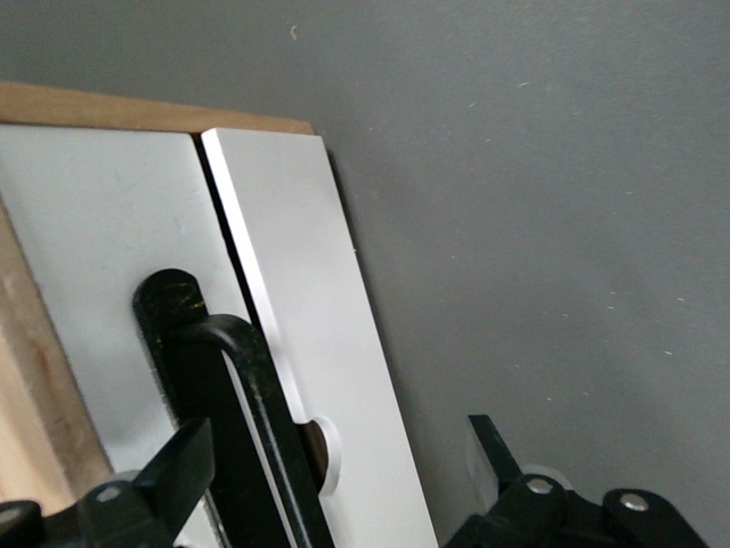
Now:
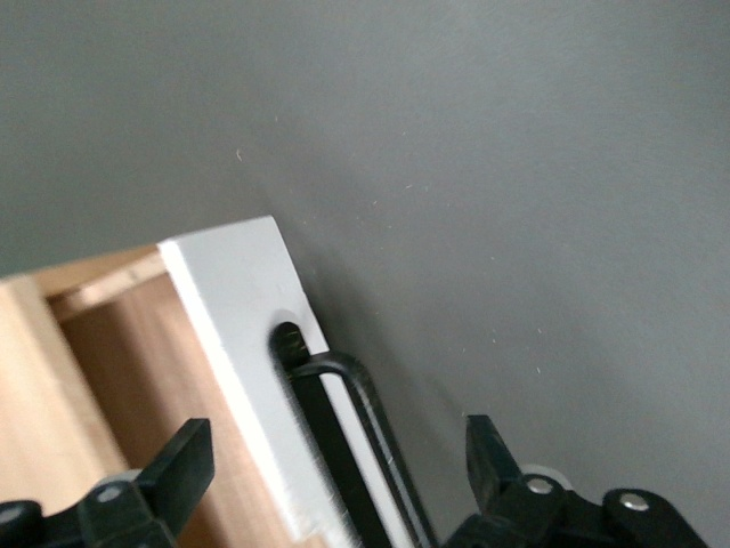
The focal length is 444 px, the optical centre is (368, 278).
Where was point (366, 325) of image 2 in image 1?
[434, 273]
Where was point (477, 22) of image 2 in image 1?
out of view
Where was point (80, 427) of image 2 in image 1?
[9, 344]
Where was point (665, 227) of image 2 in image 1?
out of view
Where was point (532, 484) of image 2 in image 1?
on the gripper
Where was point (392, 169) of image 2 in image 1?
[504, 58]
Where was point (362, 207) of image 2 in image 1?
[452, 110]
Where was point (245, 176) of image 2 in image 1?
[299, 61]
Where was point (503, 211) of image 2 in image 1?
[659, 127]
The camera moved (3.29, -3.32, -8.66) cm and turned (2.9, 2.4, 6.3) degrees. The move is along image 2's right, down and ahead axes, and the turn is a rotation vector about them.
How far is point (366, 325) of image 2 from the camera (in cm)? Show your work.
Same point in image 1: (434, 273)
Lens distortion: small
Without the rotation = (434, 273) rotated by (-2.9, -2.4, -6.3) degrees = (415, 289)
Shift in x = 415 − 366 = 49 px
Pixels from centre = 415 − 368 = 47 px
Depth = (focal length × move right − pixels from centre × move ahead) ÷ shift = (444 × 3.29 − 47 × (-8.66)) ÷ 49 = (1460.76 − (-407.02)) ÷ 49 = 1867.78 ÷ 49 = 38.1 cm
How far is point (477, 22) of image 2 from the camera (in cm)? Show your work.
Same point in image 1: out of view, so can't triangulate
Estimated depth ≈ 29.8 cm
